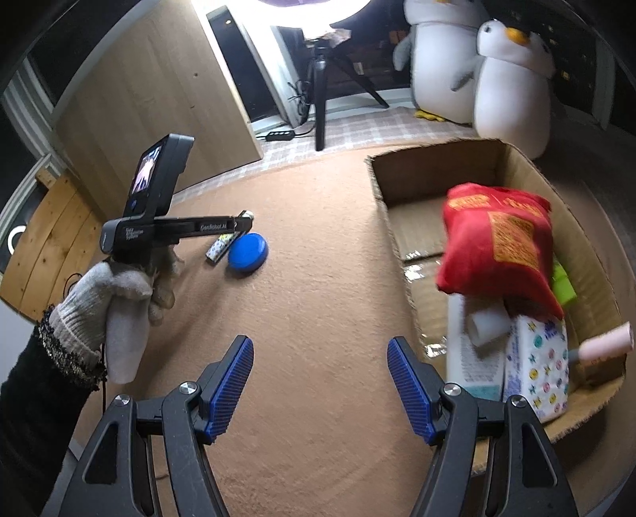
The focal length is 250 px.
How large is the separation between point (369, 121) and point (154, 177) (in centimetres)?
37.5

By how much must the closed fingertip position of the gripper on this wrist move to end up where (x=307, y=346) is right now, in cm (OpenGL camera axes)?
(-1.1, -2.5, -7.8)

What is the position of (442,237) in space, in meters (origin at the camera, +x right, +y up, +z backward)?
(0.118, 0.036, -0.213)

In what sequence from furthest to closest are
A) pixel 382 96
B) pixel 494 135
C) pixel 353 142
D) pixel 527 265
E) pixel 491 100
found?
pixel 382 96 → pixel 353 142 → pixel 494 135 → pixel 491 100 → pixel 527 265

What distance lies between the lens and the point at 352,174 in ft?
0.993

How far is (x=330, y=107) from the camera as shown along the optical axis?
0.424 m

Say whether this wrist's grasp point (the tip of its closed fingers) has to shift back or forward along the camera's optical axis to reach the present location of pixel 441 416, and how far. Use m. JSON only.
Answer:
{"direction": "back", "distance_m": 0.066}

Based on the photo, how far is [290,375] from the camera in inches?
7.79

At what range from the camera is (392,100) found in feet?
1.289

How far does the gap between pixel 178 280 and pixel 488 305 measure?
13.98 inches

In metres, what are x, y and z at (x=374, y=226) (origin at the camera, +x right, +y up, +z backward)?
(0.059, 0.052, -0.250)

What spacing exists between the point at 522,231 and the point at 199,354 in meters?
0.310

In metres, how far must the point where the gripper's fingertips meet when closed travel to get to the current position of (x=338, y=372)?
0.074

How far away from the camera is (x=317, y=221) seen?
0.908 feet

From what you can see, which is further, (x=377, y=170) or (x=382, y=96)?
(x=382, y=96)

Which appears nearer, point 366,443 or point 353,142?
point 366,443

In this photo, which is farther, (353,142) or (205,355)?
(353,142)

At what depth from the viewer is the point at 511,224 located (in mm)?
119

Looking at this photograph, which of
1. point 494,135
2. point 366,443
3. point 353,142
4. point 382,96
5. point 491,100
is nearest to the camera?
point 366,443

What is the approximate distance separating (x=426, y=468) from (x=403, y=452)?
2.4 cm

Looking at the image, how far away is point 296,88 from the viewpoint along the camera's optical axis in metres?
0.372

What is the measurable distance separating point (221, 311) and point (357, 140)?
0.321 metres

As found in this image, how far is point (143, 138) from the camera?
355mm

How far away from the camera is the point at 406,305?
199mm

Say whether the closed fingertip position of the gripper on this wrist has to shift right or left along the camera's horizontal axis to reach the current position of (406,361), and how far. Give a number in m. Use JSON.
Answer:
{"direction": "right", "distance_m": 0.035}

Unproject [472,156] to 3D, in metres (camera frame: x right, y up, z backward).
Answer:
(0.164, 0.127, -0.201)

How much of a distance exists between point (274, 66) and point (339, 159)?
24.6 cm
